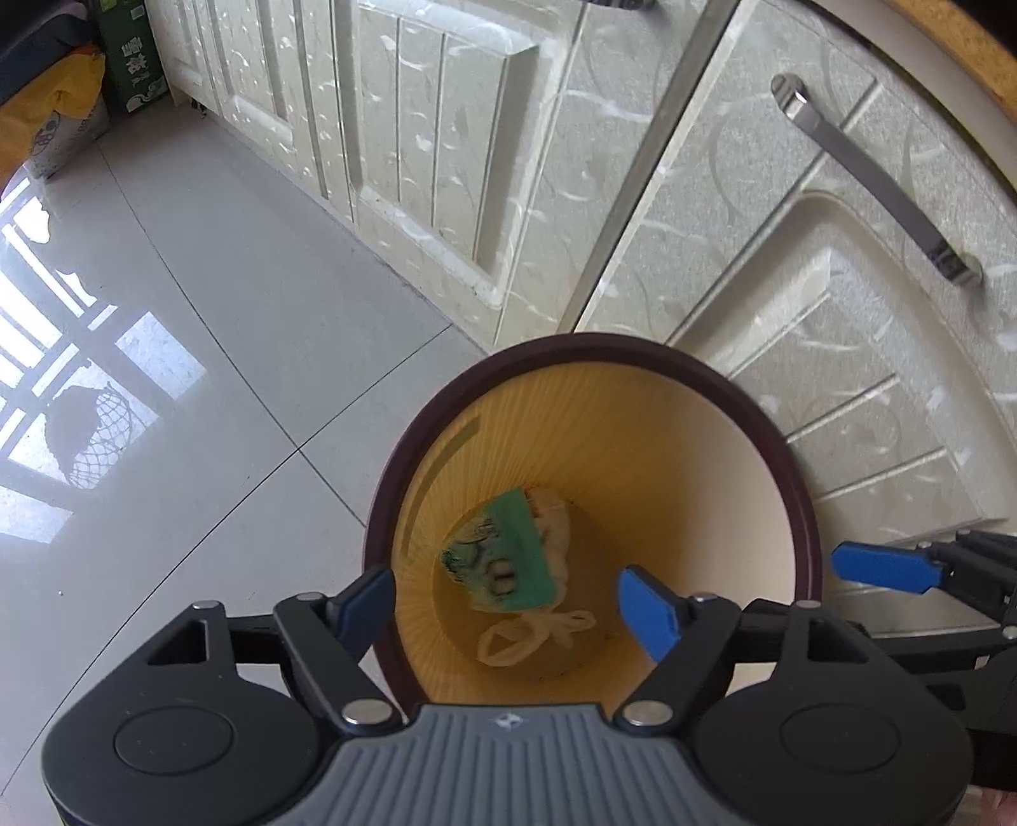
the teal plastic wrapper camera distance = 39.5 centimeters.
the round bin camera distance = 32.8 centimeters.
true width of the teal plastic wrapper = 8.3 centimeters.
